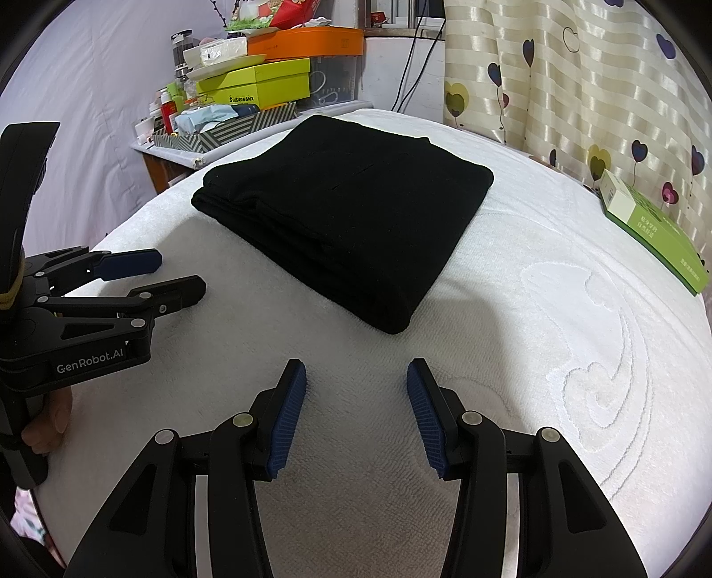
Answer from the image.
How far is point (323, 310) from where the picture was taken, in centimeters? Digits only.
14.5
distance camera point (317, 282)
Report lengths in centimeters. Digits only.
14.7
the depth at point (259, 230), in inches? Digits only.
6.4
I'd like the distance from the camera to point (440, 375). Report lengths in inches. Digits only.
4.8
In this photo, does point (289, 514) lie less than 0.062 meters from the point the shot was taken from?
no
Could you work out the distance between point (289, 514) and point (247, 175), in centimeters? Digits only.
21.2
